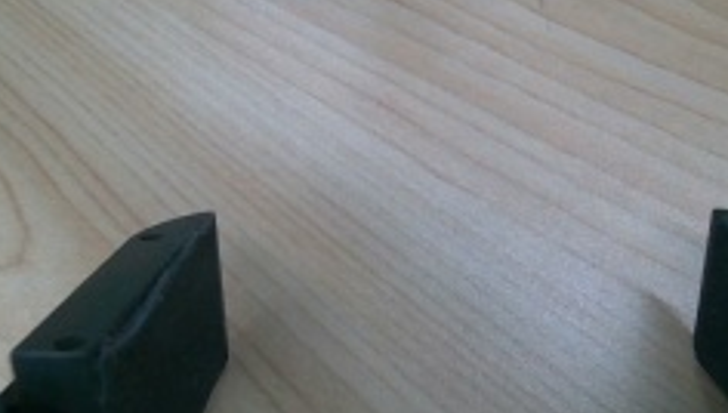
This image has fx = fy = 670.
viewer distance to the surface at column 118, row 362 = 6.2 centimetres
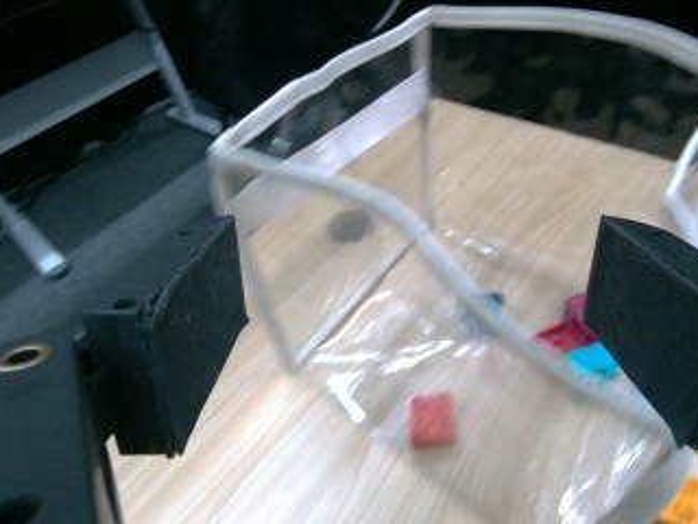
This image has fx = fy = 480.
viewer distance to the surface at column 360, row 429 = 34.8 centimetres
